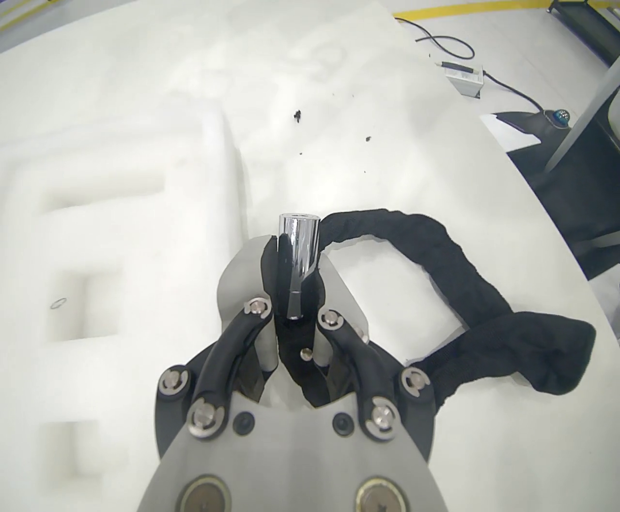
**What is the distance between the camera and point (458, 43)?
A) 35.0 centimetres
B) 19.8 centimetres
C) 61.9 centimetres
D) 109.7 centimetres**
D

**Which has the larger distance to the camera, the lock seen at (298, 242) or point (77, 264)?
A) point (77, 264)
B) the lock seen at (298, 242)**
A

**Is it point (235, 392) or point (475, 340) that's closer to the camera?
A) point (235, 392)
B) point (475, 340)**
A

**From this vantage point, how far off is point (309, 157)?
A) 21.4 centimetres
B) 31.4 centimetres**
A

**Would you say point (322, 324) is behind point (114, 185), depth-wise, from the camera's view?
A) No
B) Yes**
A

